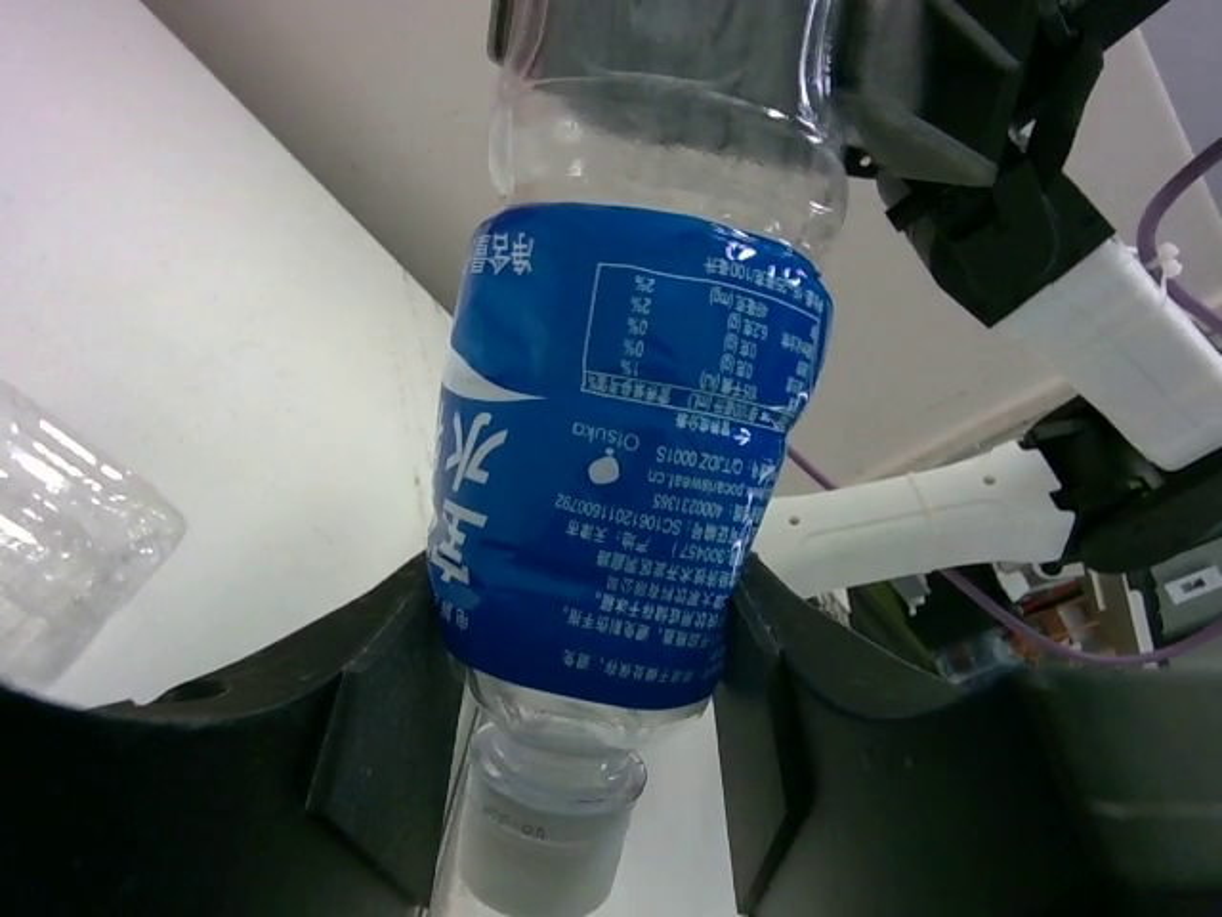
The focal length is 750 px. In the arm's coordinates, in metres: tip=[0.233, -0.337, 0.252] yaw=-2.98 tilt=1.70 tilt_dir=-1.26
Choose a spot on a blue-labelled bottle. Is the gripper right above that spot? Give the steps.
Blue-labelled bottle: at (642, 319)
Spot straight below the gripper: (46, 893)
Gap right in the image ≈ -0.039 m, after correcting for the viewing angle (in raw pixels, the point is right of the landing spot)
Gap up in the image ≈ -0.017 m, after correcting for the viewing angle (in raw pixels, the point is above the landing spot)
Image right, in the arm's axes = (cos(yaw), sin(yaw)) = (cos(-2.98), sin(-2.98)) = (-0.987, -0.161)
Image up, in the arm's axes = (-sin(yaw), cos(yaw)) = (0.161, -0.987)
Move = gap right × image right + gap up × image up = -0.039 × (-0.987, -0.161) + (-0.017) × (0.161, -0.987) = (0.036, 0.023) m
Target = tip + move = (0.233, -0.337) + (0.036, 0.023) = (0.269, -0.314) m
Distance to move = √(0.036² + 0.023²) = 0.043 m
Lined up (within 0.02 m)? 0.043 ≥ 0.02, so no
